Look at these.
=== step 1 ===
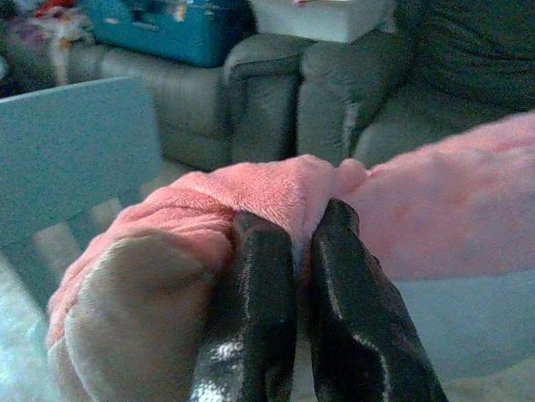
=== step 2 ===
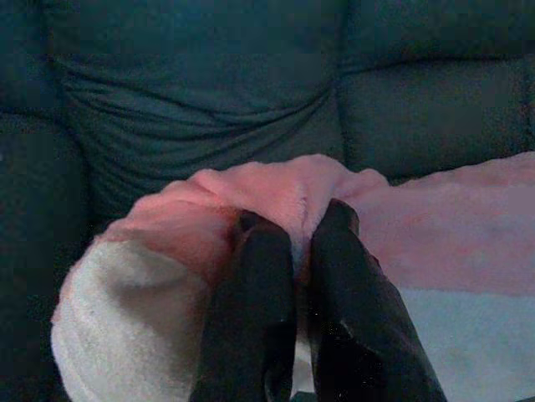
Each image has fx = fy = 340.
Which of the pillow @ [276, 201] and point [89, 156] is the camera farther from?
Point [89, 156], by depth.

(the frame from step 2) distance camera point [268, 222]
8.3 centimetres, roughly.

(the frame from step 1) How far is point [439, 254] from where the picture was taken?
11.1 centimetres.

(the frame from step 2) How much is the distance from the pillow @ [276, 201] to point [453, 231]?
It comes to 6.2 centimetres.

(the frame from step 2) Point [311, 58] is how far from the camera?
Around 58.5 centimetres.

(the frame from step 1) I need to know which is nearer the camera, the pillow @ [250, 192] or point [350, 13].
Closer: the pillow @ [250, 192]

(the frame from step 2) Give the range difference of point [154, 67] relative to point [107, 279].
Something like 42.0 centimetres.

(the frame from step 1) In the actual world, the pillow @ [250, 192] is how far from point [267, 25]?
The distance is about 101.9 centimetres.

